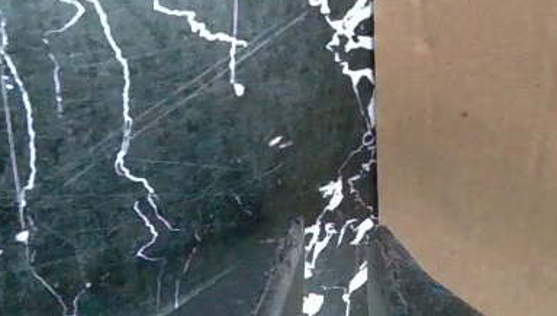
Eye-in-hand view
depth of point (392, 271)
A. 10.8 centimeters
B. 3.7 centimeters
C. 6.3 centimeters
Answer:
A
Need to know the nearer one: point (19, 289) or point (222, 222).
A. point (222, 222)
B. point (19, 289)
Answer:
B
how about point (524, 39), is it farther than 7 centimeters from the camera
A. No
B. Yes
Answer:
B
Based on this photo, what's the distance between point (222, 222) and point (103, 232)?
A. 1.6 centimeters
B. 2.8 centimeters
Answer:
B
